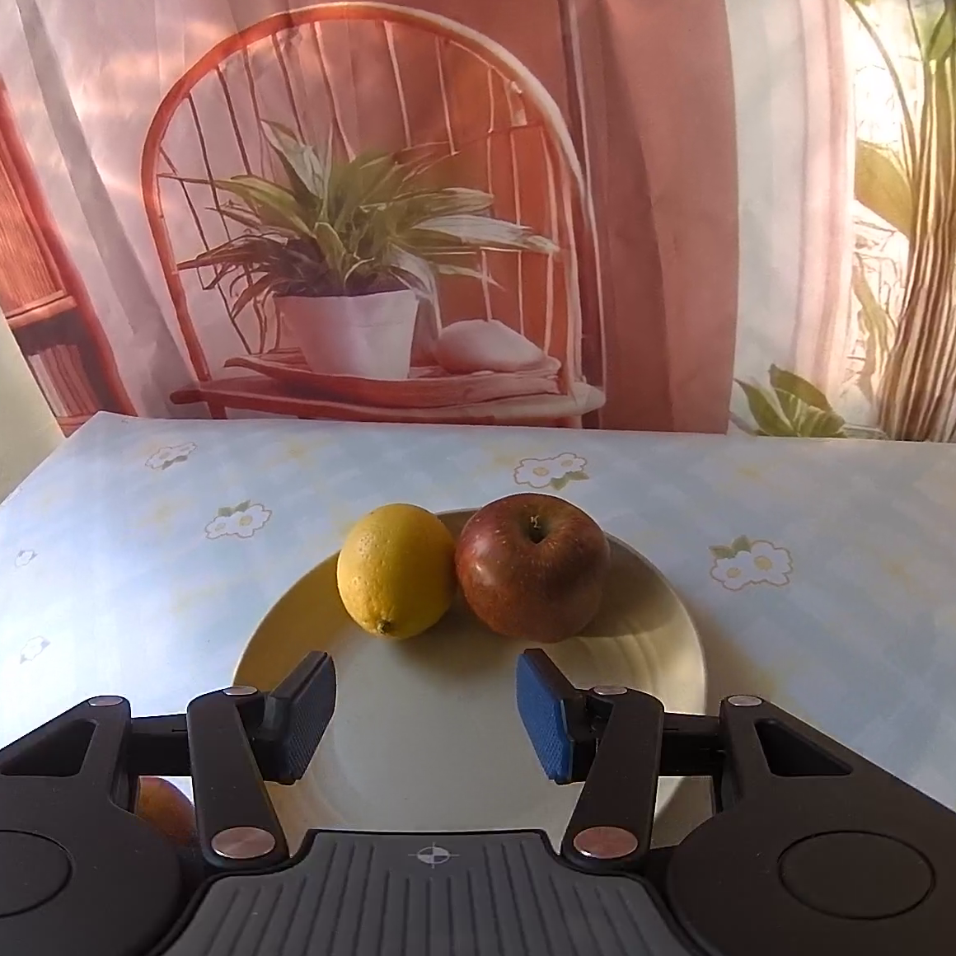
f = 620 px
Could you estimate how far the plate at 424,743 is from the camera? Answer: 25.1 cm
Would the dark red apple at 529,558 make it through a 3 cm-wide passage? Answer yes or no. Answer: no
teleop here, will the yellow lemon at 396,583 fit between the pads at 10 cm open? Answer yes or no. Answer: yes
